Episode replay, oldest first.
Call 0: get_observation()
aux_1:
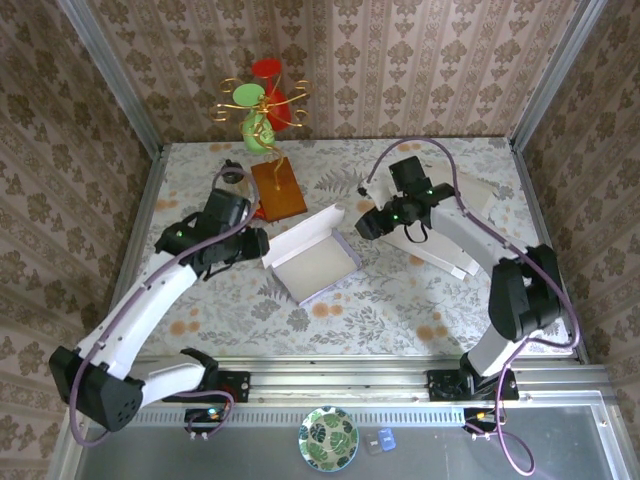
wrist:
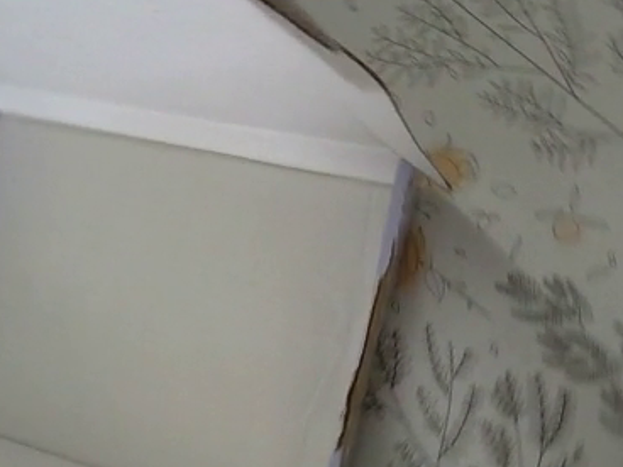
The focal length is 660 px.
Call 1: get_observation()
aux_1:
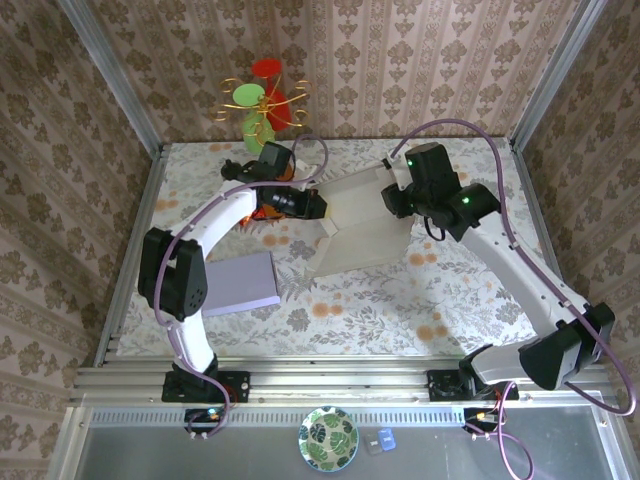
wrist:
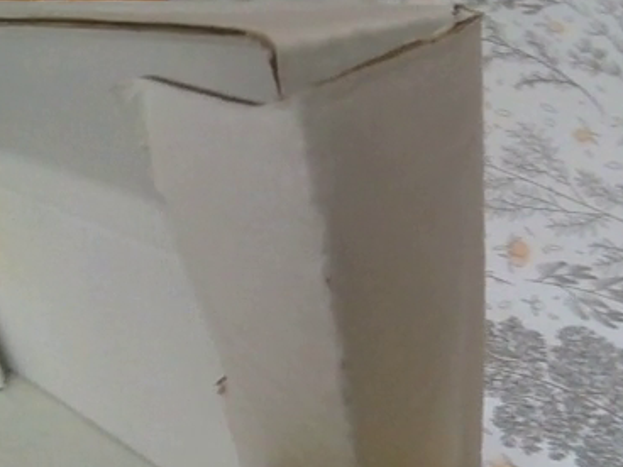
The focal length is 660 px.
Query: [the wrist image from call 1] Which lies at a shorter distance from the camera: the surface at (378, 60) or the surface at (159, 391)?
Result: surface at (378, 60)
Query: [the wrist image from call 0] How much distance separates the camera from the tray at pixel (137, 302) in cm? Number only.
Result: 26.5
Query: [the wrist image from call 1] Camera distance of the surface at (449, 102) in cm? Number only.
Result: 7.4
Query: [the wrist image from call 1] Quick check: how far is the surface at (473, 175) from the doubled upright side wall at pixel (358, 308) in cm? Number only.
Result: 2.5
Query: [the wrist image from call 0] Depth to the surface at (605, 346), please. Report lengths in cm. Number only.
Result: 21.2
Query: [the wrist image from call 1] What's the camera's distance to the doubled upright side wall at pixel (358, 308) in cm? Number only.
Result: 6.9
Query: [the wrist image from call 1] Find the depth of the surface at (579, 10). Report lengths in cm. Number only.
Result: 47.3
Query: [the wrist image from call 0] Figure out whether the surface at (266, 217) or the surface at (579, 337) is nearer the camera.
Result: surface at (579, 337)
